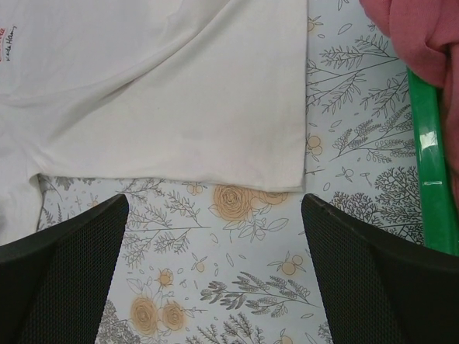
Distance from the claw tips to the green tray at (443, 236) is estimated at 5 inches.
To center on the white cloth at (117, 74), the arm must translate left.
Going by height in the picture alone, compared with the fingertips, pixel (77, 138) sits higher.
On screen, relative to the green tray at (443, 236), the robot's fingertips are higher.
